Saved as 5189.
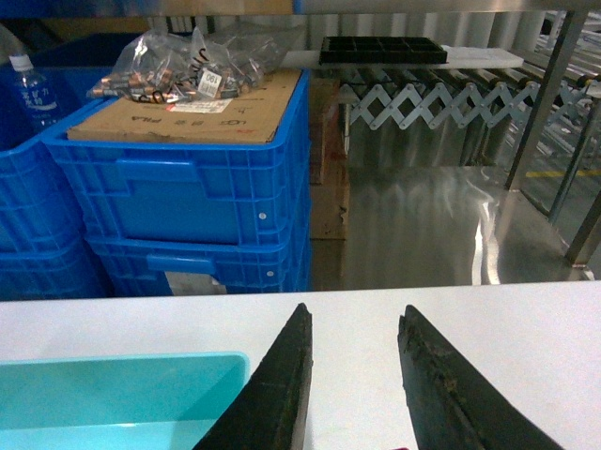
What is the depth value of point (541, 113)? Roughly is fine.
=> Roughly 1.12 meters
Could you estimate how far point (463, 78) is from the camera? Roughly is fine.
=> Roughly 1.37 meters
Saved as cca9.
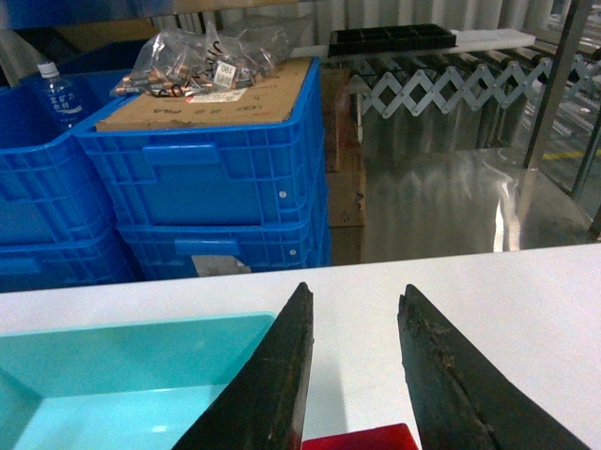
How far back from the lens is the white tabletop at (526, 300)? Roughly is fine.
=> Roughly 0.48 meters
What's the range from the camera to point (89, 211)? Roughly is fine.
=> Roughly 0.57 meters
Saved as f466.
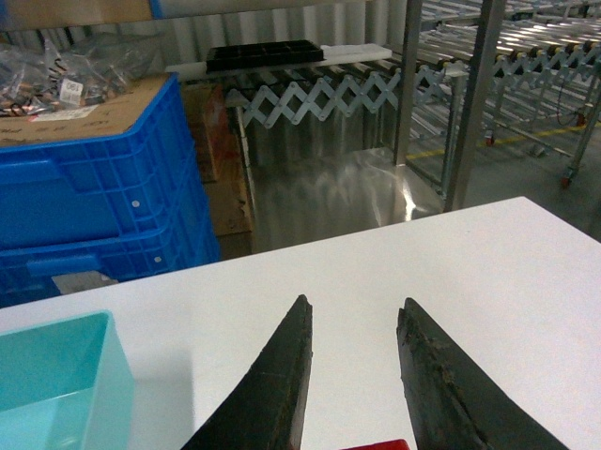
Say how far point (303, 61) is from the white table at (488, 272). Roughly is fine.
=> Roughly 1.26 meters
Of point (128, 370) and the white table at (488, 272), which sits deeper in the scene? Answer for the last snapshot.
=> The white table at (488, 272)
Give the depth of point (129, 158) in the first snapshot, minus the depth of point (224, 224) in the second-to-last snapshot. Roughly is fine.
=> -0.11 meters
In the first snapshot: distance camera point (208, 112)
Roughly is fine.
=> Roughly 0.62 meters
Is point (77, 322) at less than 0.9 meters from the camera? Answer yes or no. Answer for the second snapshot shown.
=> Yes
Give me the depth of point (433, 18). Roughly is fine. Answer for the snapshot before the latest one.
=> Roughly 1.77 meters
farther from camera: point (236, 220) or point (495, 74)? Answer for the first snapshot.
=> Point (495, 74)
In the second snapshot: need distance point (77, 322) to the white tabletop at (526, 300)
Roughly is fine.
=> Roughly 0.59 meters
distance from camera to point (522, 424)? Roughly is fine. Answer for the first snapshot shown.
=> Roughly 0.07 meters
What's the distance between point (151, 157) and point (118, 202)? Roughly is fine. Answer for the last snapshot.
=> Roughly 0.08 meters
